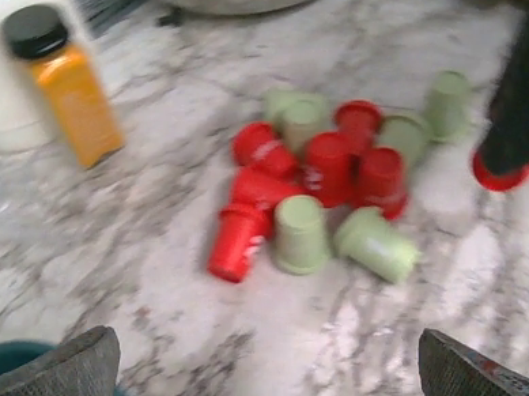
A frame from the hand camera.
Sliding the camera sideways to get the orange spice bottle seen at <34, 31> out of the shot quickest, which way should it move, left or right?
Answer: right
Would you need to add to the orange spice bottle seen at <34, 31>'s x-coordinate to reach the centre's x?
Answer: yes
